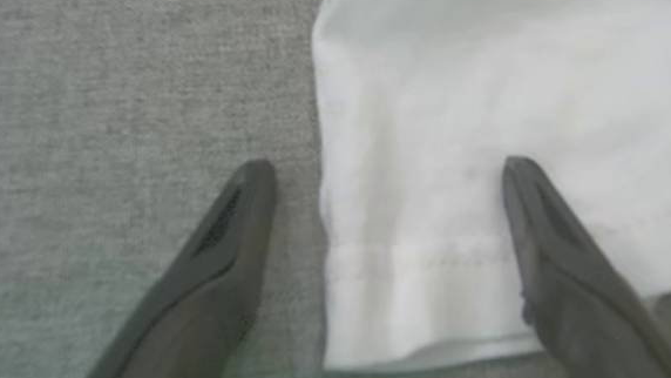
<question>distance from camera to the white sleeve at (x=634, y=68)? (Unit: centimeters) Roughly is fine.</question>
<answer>10cm.</answer>
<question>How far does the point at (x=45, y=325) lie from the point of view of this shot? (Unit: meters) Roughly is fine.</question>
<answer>0.09m.</answer>
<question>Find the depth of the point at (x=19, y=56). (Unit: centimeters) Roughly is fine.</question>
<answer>10cm.</answer>
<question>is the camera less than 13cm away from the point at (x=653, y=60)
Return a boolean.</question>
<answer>True</answer>
